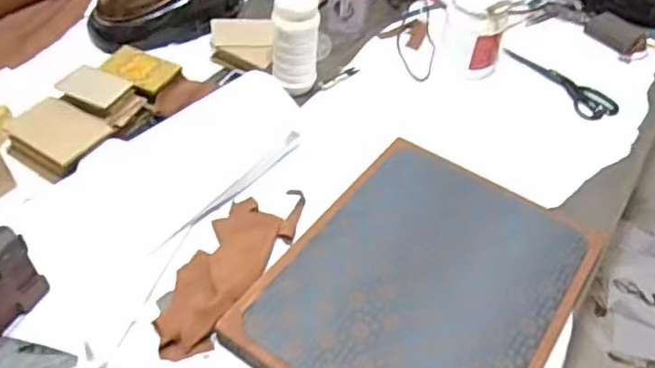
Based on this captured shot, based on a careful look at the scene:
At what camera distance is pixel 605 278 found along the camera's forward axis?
69.89 inches

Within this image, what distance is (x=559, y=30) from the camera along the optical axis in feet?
4.412

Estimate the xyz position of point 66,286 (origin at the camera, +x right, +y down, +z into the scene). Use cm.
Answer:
(-34.7, 13.6, 79.8)

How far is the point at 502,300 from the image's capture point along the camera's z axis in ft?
2.623

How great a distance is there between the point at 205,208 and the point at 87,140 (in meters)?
0.210

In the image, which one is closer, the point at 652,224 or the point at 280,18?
the point at 280,18

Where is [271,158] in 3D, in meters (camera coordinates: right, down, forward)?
(-0.091, -0.042, 0.980)

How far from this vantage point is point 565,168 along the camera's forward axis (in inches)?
41.05

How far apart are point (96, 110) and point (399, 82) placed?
21.79 inches

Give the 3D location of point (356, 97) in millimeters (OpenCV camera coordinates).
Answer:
(54, -160, 1118)

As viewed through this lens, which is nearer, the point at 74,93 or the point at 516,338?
the point at 516,338

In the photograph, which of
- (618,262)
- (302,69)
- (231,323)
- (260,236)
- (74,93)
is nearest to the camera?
(231,323)

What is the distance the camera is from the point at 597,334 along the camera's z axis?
1677mm

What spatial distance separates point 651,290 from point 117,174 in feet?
5.124

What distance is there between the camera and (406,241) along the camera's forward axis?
33.91 inches

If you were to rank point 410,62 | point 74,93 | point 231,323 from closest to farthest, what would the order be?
1. point 231,323
2. point 74,93
3. point 410,62

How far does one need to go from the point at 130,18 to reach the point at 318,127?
0.444m

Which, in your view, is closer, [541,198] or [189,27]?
[541,198]

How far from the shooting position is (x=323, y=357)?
2.379 feet

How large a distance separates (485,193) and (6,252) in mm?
661

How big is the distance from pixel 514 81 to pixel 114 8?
792 mm

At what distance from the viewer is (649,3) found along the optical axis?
1409mm

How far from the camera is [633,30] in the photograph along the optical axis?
131.9 cm
